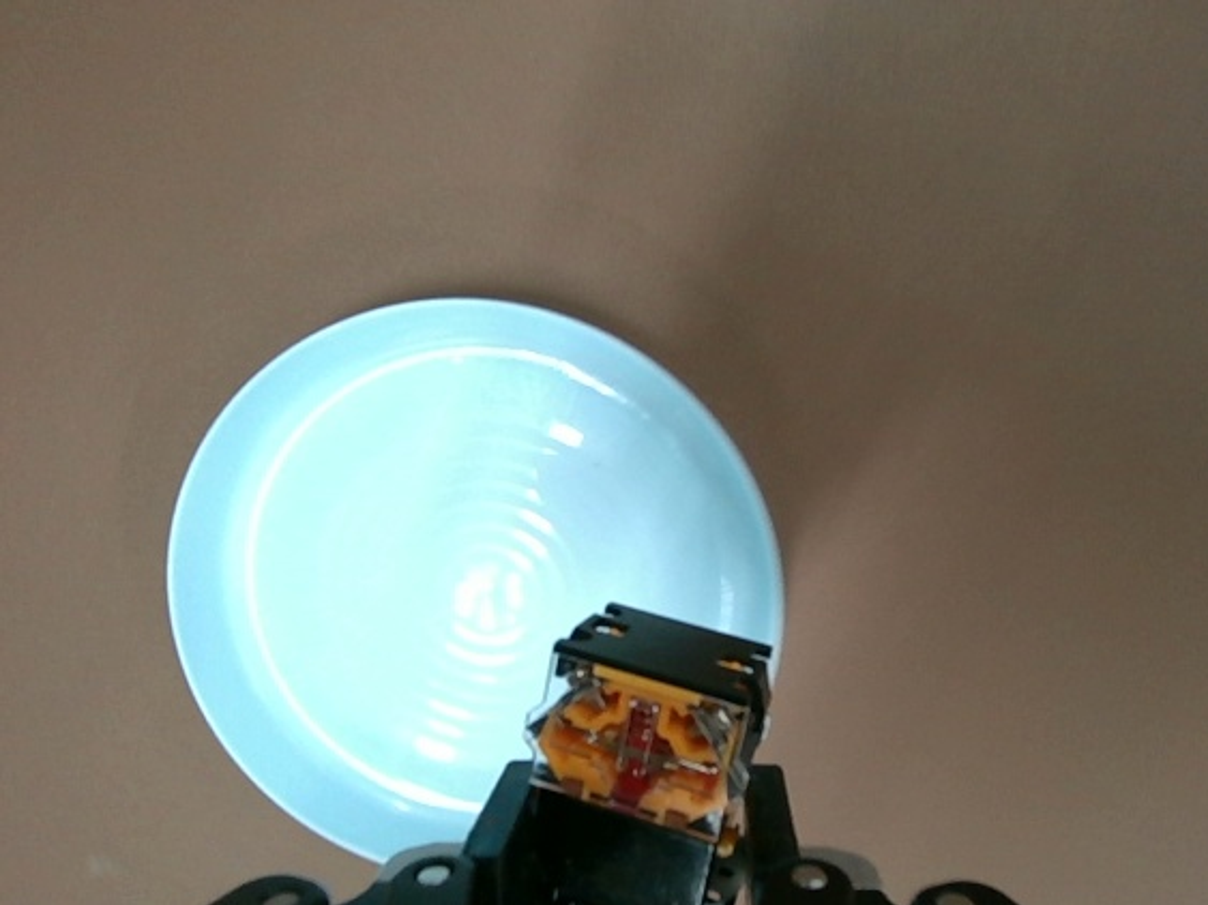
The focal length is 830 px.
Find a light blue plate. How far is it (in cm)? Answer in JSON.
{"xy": [445, 477], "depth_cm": 26.0}
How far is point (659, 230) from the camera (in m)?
0.25
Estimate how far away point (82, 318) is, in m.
0.25
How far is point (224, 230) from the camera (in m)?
0.25
